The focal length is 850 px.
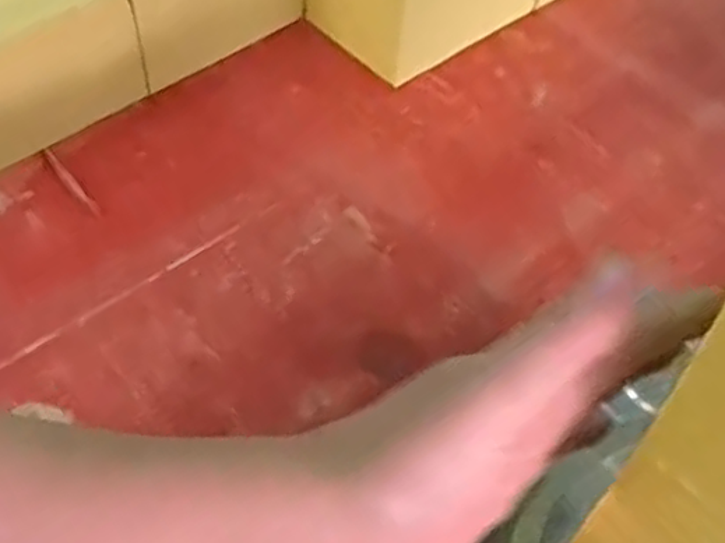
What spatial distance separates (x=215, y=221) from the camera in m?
0.594

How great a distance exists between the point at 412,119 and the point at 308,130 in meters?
0.086

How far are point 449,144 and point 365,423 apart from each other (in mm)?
439

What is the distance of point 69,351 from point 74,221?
0.366ft

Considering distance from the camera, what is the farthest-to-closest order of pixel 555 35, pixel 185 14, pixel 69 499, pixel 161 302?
pixel 555 35
pixel 185 14
pixel 161 302
pixel 69 499

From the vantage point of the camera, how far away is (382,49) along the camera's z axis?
0.689 m

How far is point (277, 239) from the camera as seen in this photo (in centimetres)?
59.6

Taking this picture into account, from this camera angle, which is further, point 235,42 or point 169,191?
point 235,42

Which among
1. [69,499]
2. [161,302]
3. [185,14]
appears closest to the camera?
[69,499]

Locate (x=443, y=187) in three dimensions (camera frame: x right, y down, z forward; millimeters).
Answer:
(57, -62, 641)

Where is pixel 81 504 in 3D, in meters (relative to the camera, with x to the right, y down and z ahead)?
(-0.091, 0.075, 0.263)

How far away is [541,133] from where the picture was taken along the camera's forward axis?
26.62 inches

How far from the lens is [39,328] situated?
54.0cm

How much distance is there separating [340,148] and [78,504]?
1.416ft

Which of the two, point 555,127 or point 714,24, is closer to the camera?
point 555,127

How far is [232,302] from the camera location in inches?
22.36

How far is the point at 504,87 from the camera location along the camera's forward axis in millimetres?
710

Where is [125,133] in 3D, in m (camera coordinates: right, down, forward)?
(-0.183, -0.107, 0.636)

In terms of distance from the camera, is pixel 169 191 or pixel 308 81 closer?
pixel 169 191

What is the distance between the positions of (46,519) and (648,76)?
0.616m

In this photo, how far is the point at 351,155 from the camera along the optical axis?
65.1 cm

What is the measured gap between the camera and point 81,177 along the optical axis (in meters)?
0.617

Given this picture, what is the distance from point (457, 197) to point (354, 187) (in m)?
0.075
